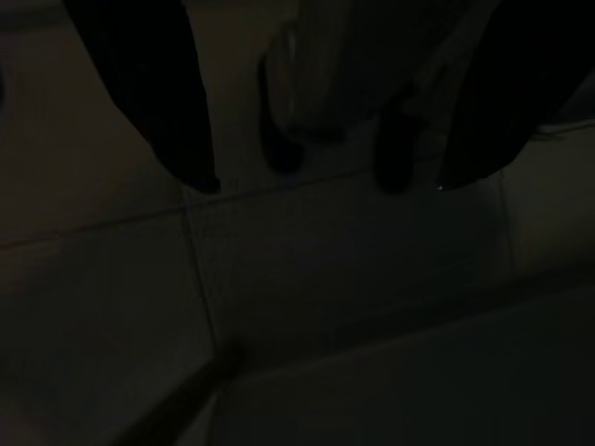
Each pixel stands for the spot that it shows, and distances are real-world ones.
Straight-line distance, the spot at pixel (x=182, y=229) to the spot at pixel (x=249, y=216): 0.109m.
The camera sees the spot at pixel (x=395, y=200) at a depth of 0.636m.
The actual distance between the spot at pixel (x=395, y=200) and the spot at pixel (x=231, y=208) is close to 0.279m.
